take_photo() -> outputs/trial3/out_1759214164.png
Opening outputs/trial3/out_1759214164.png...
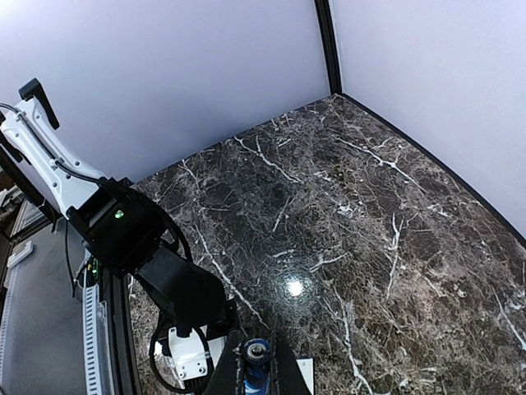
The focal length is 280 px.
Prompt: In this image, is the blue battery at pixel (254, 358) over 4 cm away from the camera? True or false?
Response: true

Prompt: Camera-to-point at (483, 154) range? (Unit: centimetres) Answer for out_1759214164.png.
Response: 40.6

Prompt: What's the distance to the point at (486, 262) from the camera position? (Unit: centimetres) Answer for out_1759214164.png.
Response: 35.4

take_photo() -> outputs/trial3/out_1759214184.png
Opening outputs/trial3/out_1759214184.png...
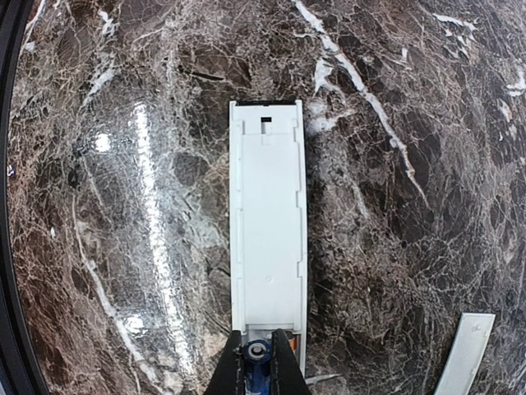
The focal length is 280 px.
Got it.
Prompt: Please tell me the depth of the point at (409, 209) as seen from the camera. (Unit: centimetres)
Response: 12.5

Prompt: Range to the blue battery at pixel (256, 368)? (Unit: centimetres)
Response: 8.1

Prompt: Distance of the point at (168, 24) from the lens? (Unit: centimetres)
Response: 13.9

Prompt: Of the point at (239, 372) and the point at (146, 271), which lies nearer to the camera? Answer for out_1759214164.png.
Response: point at (239, 372)

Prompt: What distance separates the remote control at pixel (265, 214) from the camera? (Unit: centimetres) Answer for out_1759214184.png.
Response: 10.4

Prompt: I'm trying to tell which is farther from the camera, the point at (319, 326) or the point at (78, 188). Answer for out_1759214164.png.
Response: point at (319, 326)

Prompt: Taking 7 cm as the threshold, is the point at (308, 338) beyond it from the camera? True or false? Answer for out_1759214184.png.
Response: true

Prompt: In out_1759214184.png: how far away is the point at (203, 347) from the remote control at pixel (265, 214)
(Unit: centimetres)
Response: 7.5

